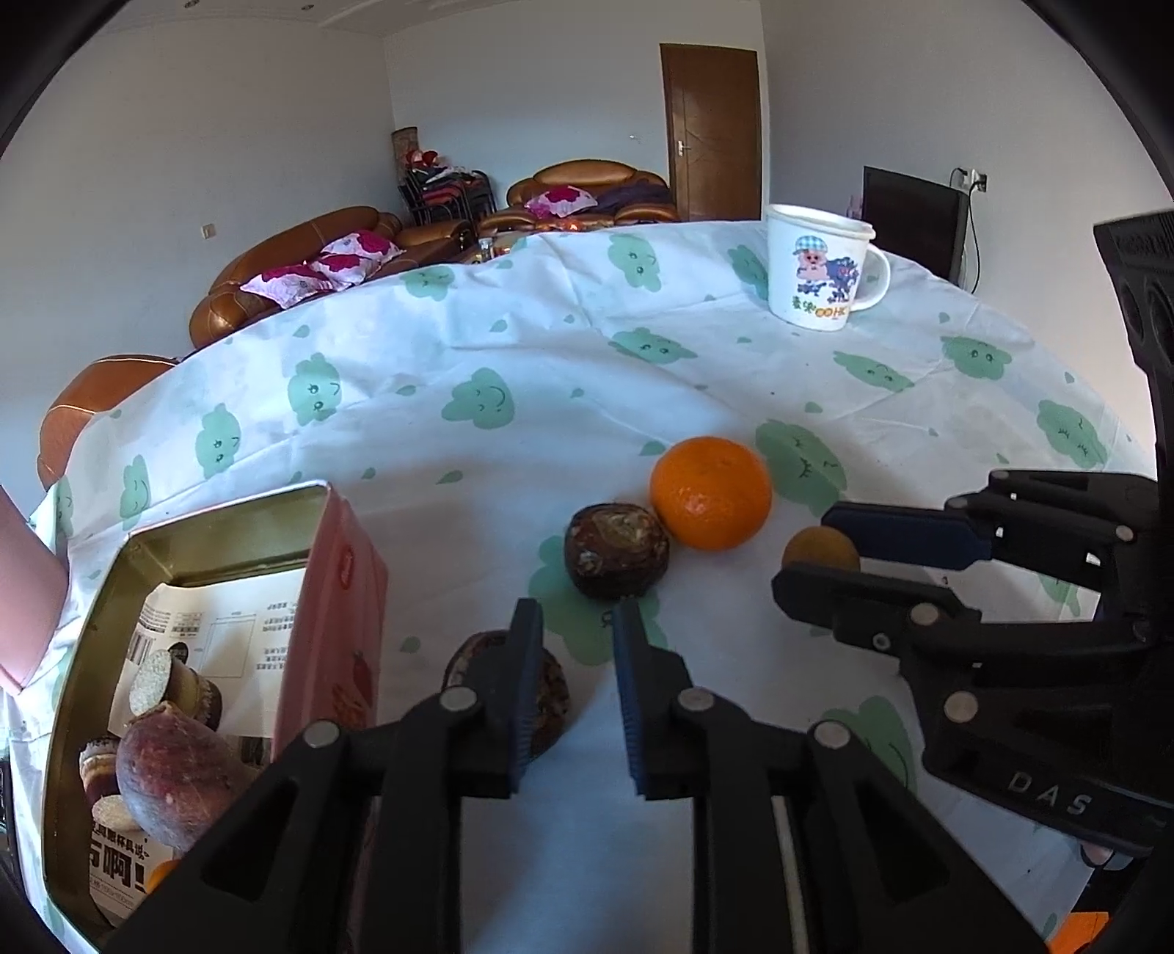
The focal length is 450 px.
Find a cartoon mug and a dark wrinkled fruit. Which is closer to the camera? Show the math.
Cartoon mug: at (821, 256), depth ≈ 26.7 cm
Dark wrinkled fruit: at (613, 544), depth ≈ 14.9 cm
Comparison: 14.9 < 26.7
Answer: dark wrinkled fruit
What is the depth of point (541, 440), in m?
0.228
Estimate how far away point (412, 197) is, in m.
3.106
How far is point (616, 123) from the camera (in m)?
2.892
